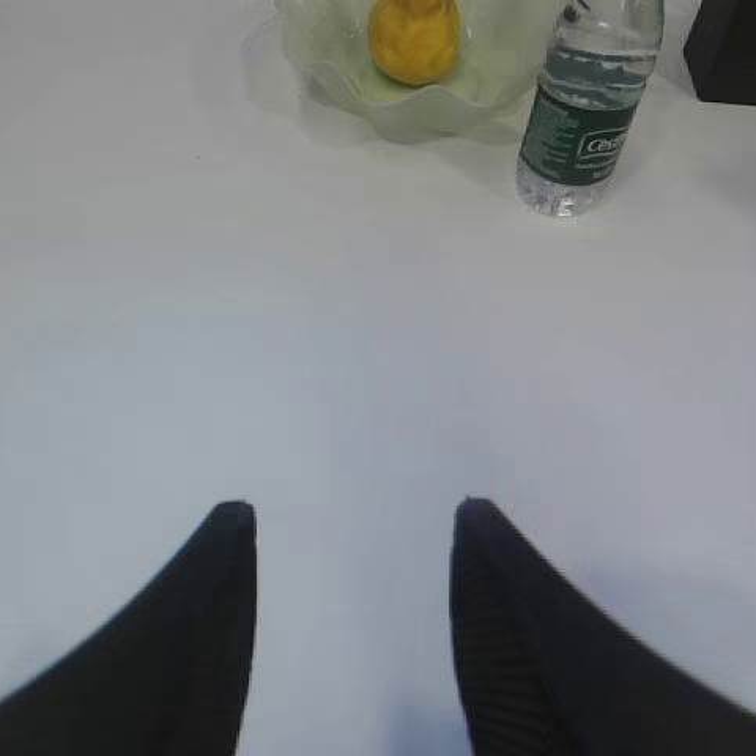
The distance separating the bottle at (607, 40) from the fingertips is 376 millimeters.
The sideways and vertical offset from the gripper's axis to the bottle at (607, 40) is 136 millimeters to the right and 79 millimeters up.
